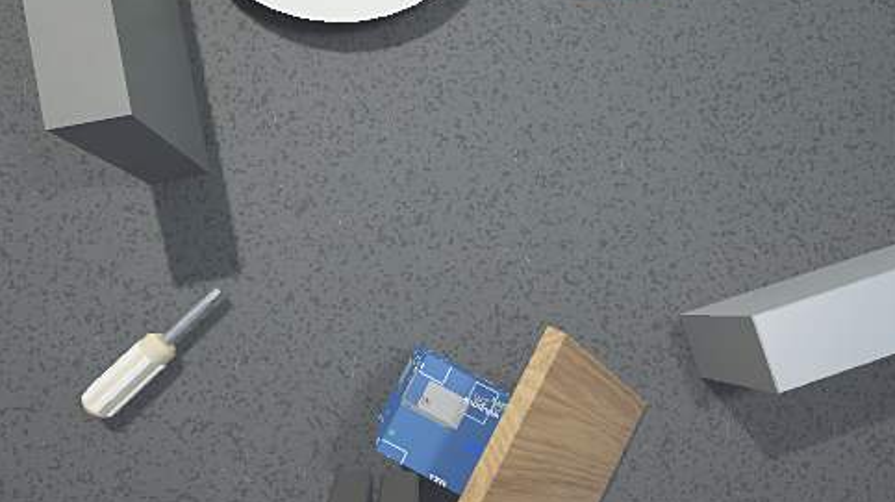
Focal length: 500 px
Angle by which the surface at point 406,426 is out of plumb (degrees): 90
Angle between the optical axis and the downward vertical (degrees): 9
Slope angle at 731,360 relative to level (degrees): 90
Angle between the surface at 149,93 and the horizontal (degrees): 90
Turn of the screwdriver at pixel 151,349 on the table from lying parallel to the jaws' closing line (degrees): 45
